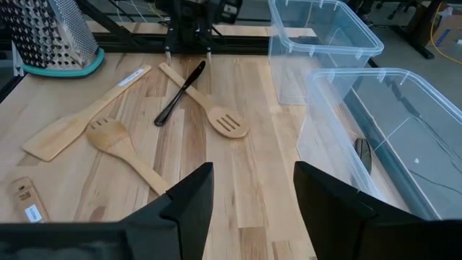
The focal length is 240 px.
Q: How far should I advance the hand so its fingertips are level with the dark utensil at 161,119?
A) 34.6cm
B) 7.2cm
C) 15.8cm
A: A
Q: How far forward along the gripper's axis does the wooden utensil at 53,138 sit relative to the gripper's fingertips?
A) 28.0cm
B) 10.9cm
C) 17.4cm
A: A
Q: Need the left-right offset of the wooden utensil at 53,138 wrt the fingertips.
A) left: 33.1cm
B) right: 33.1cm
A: A
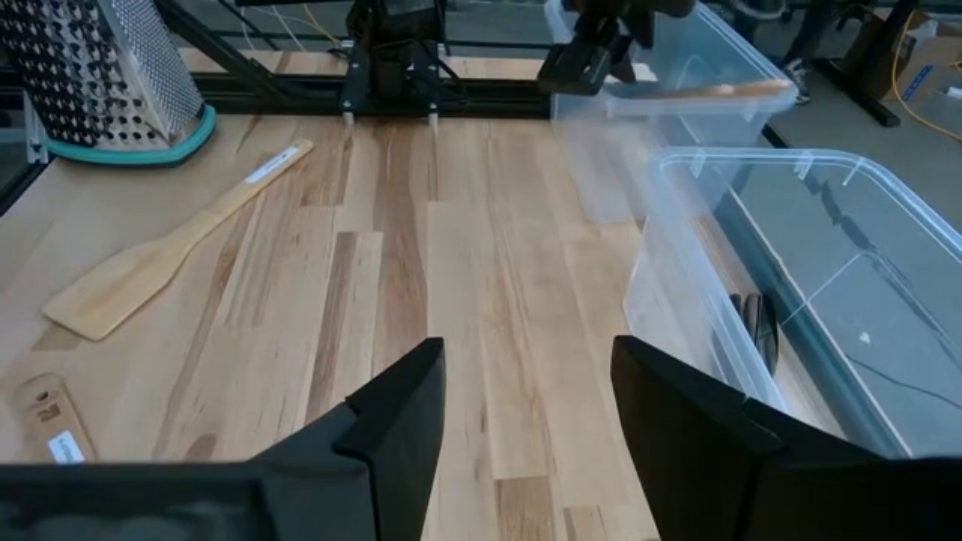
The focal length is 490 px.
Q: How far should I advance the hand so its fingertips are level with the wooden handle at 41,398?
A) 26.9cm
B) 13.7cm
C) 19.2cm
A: C
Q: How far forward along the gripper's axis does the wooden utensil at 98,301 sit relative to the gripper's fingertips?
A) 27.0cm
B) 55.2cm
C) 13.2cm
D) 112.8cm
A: A
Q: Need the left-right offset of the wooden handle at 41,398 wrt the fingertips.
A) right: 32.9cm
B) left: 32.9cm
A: B
